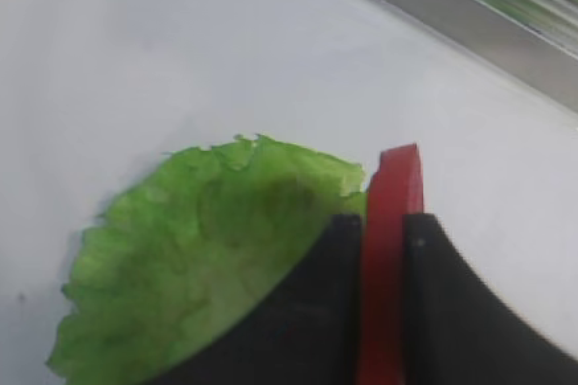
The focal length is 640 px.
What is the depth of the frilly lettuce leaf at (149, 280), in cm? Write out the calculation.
Physical size ≈ 10.1 cm
Endpoints: (48, 365), (308, 148)
Size in pixels = sqrt((308 - 48)^2 + (365 - 148)^2) = 339 px
Distance = focal length * physical size / size in pixels = 640 * 10.1 / 339 = 19.1 cm
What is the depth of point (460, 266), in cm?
9.6
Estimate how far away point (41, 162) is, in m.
0.225
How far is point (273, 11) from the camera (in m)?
0.249
